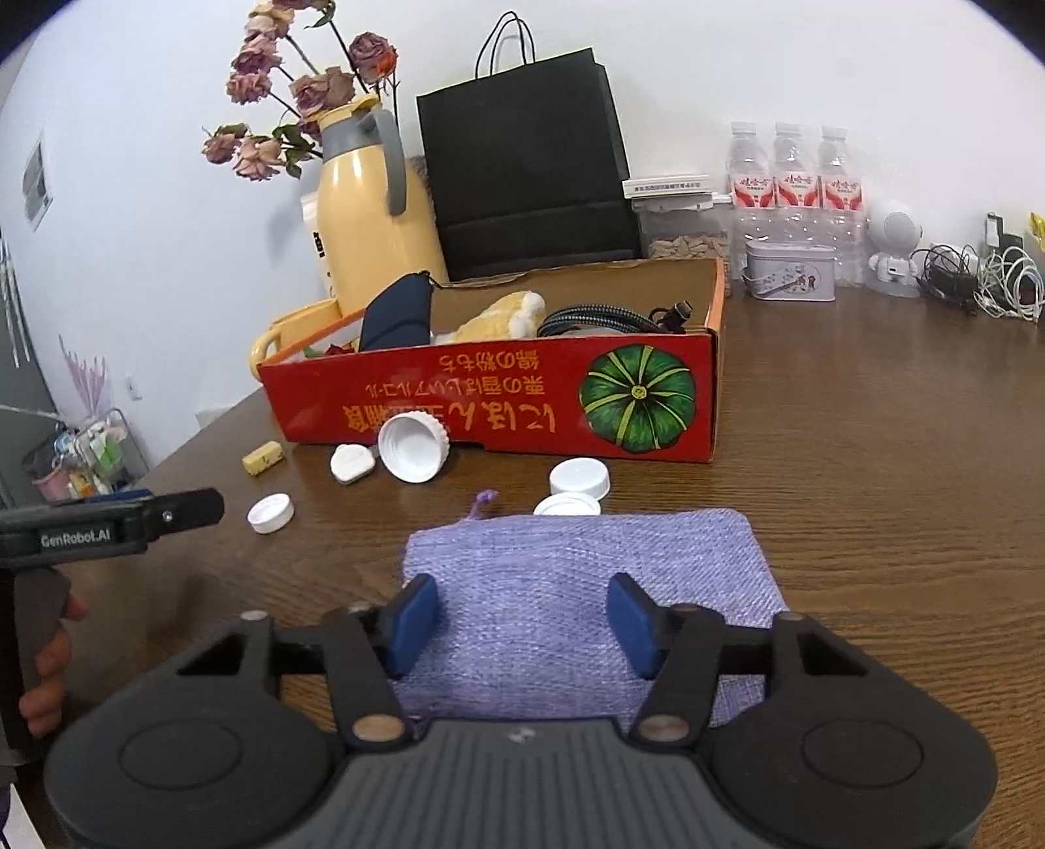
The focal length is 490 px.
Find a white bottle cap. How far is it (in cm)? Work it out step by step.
Position in the image: (411, 440)
Endpoints: (398, 414), (430, 479)
Apparent size = √((430 - 398)² + (479 - 414)²) = 72 px
Physical size ≈ 4.2 cm
Distance = focal length · physical size / apparent size = 490 · 4.2 / 72 = 28.6 cm
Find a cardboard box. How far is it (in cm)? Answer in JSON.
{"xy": [596, 396], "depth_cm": 24.2}
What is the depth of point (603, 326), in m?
0.290
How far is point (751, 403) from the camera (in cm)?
29.0
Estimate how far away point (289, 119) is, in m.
0.639
